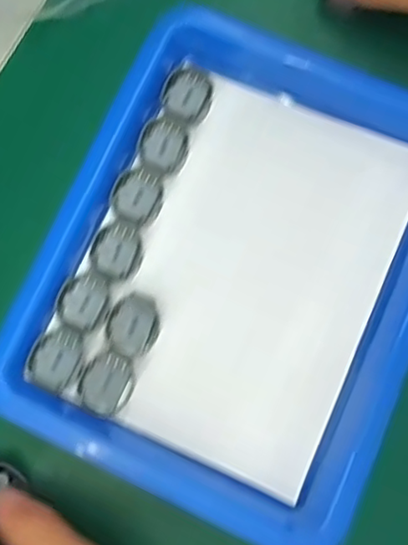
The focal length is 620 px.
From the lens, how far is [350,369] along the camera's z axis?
32.9 centimetres

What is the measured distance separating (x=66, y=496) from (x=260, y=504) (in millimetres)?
116

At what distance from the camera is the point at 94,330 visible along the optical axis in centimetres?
29.8

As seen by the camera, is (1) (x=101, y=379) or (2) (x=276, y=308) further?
(2) (x=276, y=308)

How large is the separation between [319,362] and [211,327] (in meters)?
0.058

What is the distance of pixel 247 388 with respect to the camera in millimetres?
319

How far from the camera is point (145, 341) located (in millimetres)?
303

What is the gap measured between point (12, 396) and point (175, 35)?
0.194 meters

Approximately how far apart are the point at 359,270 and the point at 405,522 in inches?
5.78

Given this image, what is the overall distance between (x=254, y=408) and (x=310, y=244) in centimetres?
8.9

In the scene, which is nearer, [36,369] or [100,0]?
[36,369]

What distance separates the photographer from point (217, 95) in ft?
1.036

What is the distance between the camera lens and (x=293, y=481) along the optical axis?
0.998 ft

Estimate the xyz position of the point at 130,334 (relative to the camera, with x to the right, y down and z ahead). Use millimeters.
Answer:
(-36, 30, 301)

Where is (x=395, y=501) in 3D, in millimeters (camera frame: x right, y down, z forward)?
(107, 127, 370)

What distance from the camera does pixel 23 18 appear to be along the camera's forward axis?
0.309m

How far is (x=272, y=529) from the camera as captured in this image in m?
0.284

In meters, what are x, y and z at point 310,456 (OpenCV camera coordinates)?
(0.050, 0.087, 0.310)

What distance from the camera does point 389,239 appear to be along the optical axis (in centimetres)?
33.0

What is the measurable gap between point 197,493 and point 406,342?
133mm
